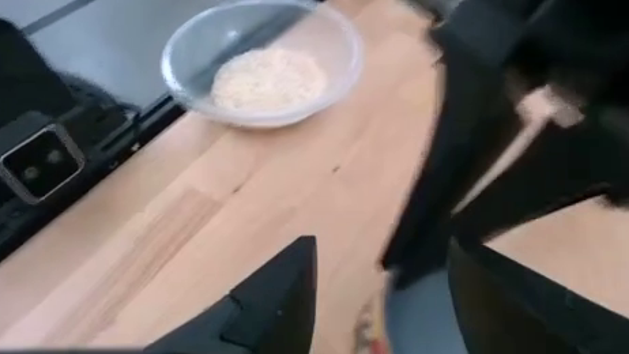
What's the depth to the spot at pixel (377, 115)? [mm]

373mm.

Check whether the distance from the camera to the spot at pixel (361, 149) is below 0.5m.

Yep.

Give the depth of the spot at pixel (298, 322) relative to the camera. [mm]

78mm.

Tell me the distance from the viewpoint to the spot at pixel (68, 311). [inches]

11.0in.

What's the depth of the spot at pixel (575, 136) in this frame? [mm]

108mm.

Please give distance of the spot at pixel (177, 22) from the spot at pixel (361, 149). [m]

1.779m.

